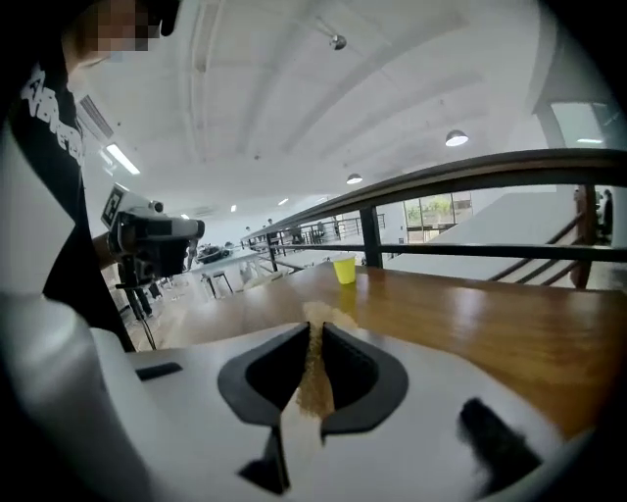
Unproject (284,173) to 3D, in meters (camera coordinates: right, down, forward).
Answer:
(-1.118, -2.623, 4.629)

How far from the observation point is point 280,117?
2695 millimetres

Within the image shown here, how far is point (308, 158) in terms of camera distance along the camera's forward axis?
463.4 centimetres

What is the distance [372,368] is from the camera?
0.053 m

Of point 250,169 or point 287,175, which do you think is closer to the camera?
point 250,169

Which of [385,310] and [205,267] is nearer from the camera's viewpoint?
[385,310]

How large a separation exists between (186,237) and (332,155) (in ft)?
18.141

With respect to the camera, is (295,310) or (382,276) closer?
(295,310)

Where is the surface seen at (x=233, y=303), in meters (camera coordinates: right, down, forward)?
(-0.263, 0.168, 0.413)

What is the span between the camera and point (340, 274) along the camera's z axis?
0.428m

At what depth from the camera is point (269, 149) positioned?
12.479 feet

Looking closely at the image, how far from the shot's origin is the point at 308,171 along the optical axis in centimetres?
494.5

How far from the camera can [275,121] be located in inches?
109.76

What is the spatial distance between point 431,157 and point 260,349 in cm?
696.9

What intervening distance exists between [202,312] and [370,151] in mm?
5790

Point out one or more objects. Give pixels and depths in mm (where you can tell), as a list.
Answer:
- sponge (315, 365)
- cup (344, 270): 419 mm

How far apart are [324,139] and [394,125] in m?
2.051

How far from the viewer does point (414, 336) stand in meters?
0.178
